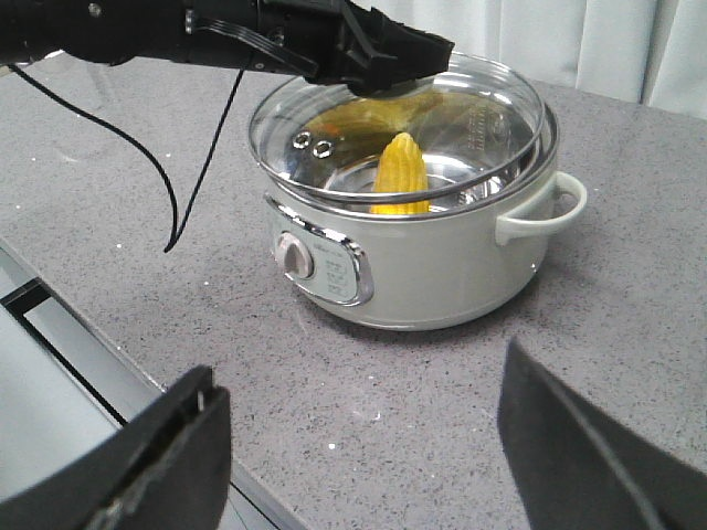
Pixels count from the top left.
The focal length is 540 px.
Camera-to-spot at pixel (198,356) range?
(A) 46 centimetres
(B) 100 centimetres
(C) 22 centimetres
-> (A)
What distance separates the spot at pixel (548,316) from the camera?
(A) 25 centimetres
(B) 14 centimetres
(C) 46 centimetres
-> (C)
How far away does the spot at pixel (130,191) sit from the point where this was shot?
(A) 111 centimetres
(B) 39 centimetres
(C) 66 centimetres
(D) 23 centimetres
-> (C)
So how far away from us is the spot at pixel (241,400) in this picture?
(A) 43 centimetres
(B) 4 centimetres
(C) 19 centimetres
(D) 9 centimetres
-> (A)
